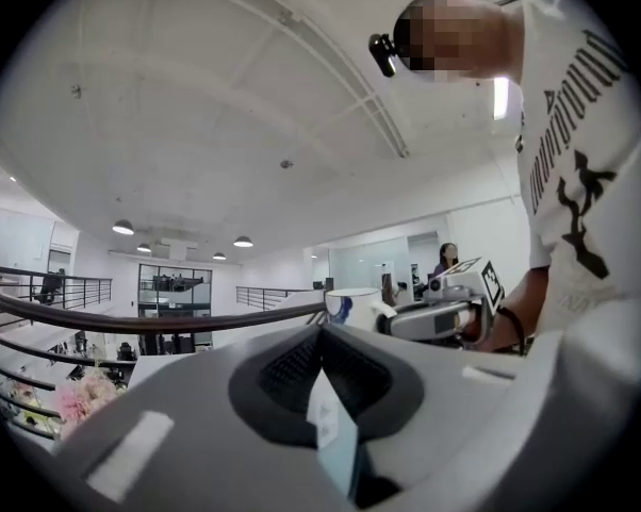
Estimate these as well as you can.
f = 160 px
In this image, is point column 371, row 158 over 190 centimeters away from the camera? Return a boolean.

true

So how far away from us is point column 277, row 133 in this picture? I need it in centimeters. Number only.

225.4

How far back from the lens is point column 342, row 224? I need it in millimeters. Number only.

3561

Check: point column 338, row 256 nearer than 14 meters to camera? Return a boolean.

true

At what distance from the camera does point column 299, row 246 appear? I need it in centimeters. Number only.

436.8

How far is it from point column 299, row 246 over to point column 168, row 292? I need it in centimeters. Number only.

569.7

